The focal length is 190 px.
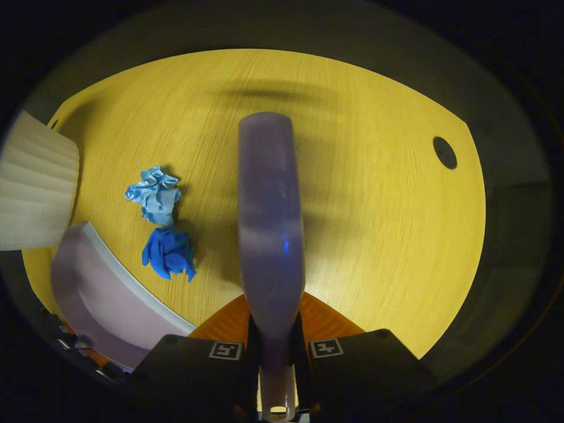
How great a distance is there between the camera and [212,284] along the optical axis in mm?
169

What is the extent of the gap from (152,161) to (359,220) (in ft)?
0.758

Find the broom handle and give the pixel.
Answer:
(269, 235)

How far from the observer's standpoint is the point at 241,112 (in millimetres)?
169

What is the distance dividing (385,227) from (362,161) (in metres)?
0.080

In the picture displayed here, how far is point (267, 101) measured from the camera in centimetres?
16.9

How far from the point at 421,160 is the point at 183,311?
1.158 feet

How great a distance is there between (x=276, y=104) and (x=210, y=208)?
140 mm

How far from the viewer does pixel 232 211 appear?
6.67 inches

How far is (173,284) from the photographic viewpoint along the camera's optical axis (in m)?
0.167

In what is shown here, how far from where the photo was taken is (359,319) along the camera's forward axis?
0.176m

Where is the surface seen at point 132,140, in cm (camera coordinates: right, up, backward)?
(-18.4, 10.5, -16.2)

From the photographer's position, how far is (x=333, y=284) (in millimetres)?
174

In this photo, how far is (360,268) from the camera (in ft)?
0.575

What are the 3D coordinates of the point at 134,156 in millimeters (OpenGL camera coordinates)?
(-173, 77, -163)
